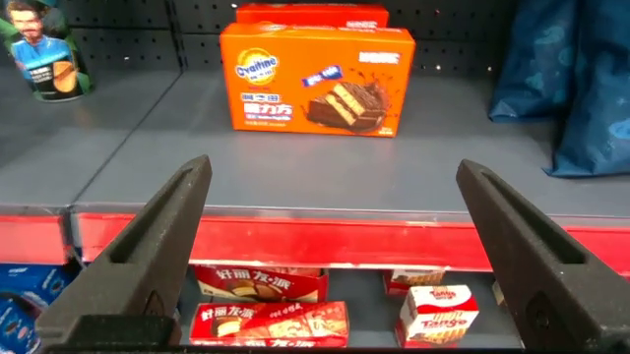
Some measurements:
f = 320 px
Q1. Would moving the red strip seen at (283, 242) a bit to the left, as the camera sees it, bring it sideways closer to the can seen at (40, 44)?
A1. yes

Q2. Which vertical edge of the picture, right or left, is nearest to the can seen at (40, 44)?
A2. left

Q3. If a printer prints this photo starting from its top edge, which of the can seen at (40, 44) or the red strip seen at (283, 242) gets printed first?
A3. the can

